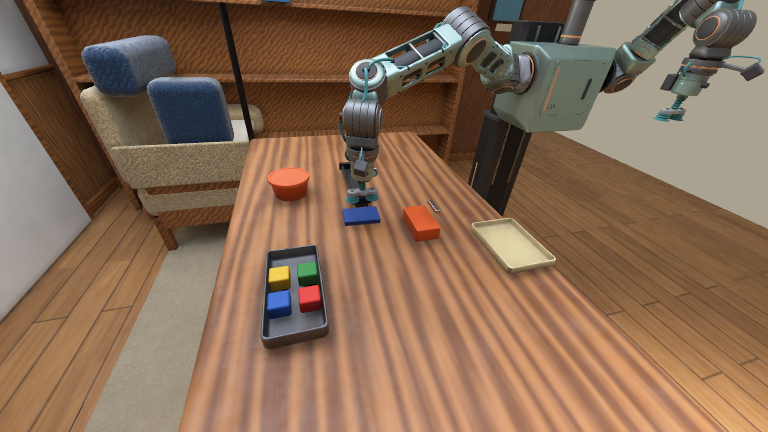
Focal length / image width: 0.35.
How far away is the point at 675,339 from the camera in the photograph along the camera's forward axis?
1421mm

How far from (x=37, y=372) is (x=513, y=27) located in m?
2.294

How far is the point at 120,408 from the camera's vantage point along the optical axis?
105.6 cm

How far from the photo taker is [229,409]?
1.218 ft

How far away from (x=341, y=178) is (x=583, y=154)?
11.839 ft

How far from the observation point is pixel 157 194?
1.508 meters

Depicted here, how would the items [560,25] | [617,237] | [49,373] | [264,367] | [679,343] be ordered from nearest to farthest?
[264,367] → [560,25] → [49,373] → [679,343] → [617,237]

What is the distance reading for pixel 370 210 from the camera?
0.738 meters

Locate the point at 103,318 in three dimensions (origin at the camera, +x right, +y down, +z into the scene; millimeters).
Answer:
(-1328, 485, 1357)

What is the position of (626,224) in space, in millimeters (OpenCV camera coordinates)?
(1893, 66, 2237)

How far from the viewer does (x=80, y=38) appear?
5.281ft

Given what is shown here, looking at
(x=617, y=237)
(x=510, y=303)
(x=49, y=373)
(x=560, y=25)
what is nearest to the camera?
(x=510, y=303)

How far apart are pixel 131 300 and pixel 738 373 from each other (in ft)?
9.489

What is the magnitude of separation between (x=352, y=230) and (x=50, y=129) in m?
2.320

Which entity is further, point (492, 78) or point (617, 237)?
point (617, 237)

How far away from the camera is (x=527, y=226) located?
2147 millimetres

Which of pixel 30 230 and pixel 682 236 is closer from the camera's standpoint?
pixel 30 230

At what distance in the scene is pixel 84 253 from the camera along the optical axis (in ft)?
5.556

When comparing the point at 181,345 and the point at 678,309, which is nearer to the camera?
the point at 181,345

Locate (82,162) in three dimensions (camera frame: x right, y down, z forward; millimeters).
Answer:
(-2091, -371, 1988)

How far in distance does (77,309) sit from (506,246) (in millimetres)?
1950

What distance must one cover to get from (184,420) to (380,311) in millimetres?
298

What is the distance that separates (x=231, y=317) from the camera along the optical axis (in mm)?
481
